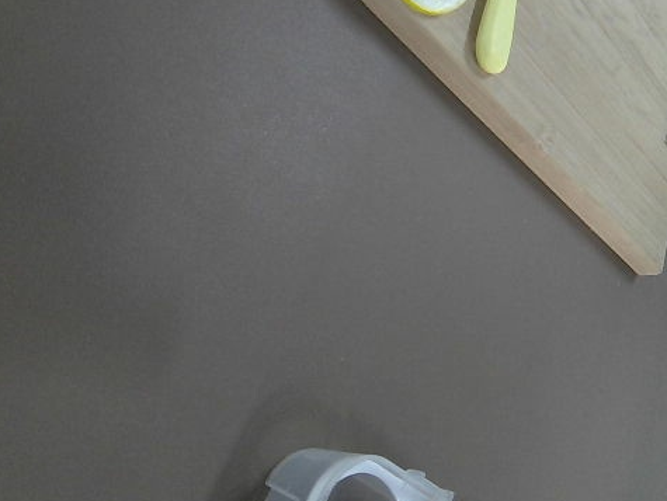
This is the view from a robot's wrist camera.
- Depth to the surface at x=445, y=493, please.
- In this image, the depth of the surface at x=445, y=493 is roughly 251 millimeters.
- Depth estimate for the surface at x=337, y=195, please.
- Along the camera's viewing axis, the surface at x=337, y=195 is 279 millimeters out.
- Let me know the depth of the surface at x=343, y=68.
- The range from the camera to the surface at x=343, y=68 is 287 millimeters.
- How far away from the viewer does the surface at x=58, y=135 sit?
- As far as I can tell, the surface at x=58, y=135 is 212 millimeters from the camera.
- Tell me how far into the scene the surface at x=572, y=235 sits, measured from the camera.
- From the lens, the surface at x=572, y=235 is about 385 millimeters away.
- The surface at x=169, y=188 is how far from the camera?
- From the viewpoint of this photo, the surface at x=169, y=188 is 233 millimeters away.
- Estimate the real-world distance between the surface at x=343, y=68 and the surface at x=58, y=135.
- The distance from the surface at x=343, y=68 to the surface at x=58, y=135 is 125 millimeters.
